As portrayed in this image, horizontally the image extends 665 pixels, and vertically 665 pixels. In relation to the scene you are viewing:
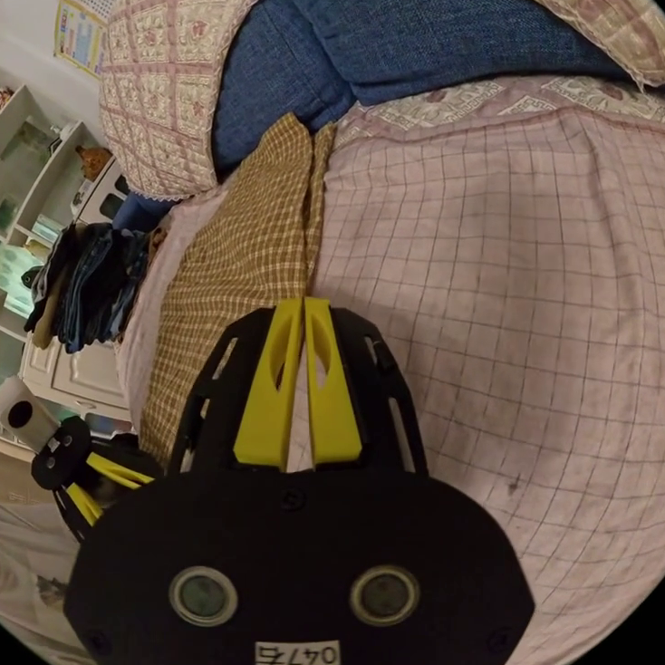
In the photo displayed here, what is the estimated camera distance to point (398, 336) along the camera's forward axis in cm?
18.7

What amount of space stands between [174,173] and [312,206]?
59.9cm

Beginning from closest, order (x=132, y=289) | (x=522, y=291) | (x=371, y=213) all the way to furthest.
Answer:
(x=522, y=291), (x=371, y=213), (x=132, y=289)

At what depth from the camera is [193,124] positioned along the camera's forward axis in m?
0.368

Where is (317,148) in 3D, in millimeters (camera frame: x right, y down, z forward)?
(-19, -277, 321)

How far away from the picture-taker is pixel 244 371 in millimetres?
81

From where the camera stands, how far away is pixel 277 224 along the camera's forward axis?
0.264 metres

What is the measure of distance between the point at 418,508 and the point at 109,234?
3.360ft

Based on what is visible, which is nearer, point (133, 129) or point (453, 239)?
point (453, 239)

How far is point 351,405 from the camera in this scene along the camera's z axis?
0.075m

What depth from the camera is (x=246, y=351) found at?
87 millimetres

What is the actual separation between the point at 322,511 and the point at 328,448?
0.019 m

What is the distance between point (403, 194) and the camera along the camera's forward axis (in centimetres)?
21.6

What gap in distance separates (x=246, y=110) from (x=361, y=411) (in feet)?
1.693

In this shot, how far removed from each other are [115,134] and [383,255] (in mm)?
1170

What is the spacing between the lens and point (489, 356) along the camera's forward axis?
0.146m

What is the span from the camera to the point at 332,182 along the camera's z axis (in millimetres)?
271

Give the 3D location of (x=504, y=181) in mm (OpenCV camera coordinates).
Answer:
(143, -116, 157)

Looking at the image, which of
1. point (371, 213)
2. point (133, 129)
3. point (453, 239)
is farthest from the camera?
point (133, 129)

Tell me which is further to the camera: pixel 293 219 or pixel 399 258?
pixel 293 219

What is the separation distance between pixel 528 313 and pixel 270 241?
0.249m

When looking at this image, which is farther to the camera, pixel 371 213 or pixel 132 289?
pixel 132 289

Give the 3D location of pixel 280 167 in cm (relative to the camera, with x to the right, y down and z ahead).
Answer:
(-7.4, -24.1, 31.8)
